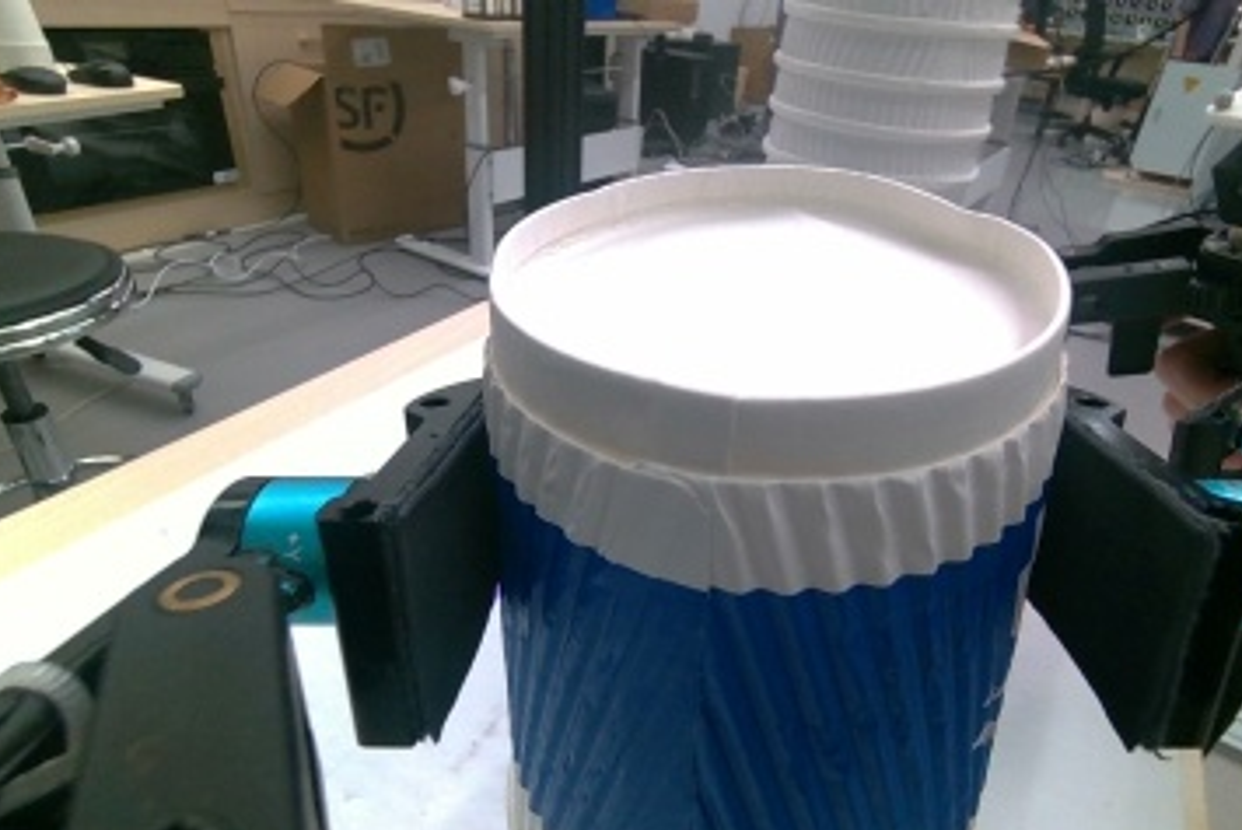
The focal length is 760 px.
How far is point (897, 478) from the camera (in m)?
0.066
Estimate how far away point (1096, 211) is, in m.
3.742
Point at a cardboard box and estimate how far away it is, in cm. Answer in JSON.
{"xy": [369, 113], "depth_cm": 235.4}
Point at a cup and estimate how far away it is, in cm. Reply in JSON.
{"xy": [774, 369], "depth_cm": 6.7}
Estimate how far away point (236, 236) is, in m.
2.462
